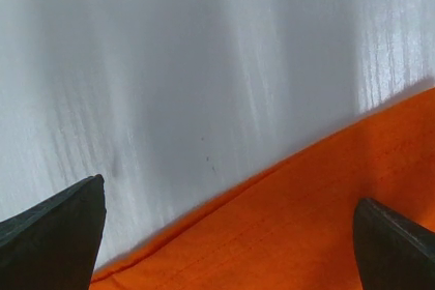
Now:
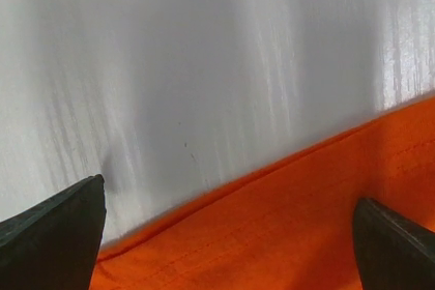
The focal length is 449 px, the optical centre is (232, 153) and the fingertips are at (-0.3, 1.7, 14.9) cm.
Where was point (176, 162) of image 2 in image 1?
[180, 167]
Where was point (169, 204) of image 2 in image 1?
[176, 213]
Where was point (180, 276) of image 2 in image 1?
[189, 282]
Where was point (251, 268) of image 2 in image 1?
[257, 271]
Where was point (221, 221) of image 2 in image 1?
[223, 227]
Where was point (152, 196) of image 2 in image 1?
[159, 204]
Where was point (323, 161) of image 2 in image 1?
[317, 161]
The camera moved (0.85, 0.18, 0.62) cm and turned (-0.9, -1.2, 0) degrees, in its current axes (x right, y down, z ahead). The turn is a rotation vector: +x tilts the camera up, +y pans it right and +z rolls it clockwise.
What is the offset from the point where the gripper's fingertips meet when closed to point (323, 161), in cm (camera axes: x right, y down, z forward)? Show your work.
In image 1: (317, 161)
Lens distortion: small
Corrected for the turn = (317, 161) rotated by (0.9, 1.2, 0) degrees = (327, 154)
Shift in y = 154 - 161 = -7 px, too small to triangulate
Depth ≈ 14.6 cm
Right of the camera = (x - centre x) × depth / focal length = (323 - 232) × 14.6 / 449 = 3.0 cm
Down from the camera = (y - centre y) × depth / focal length = (161 - 153) × 14.6 / 449 = 0.3 cm
Offset = (right, down, depth) - fingertips = (3.0, 0.3, 14.6) - (-0.3, 1.7, 14.9) = (3.3, -1.4, -0.3) cm
Between the fingers? maybe
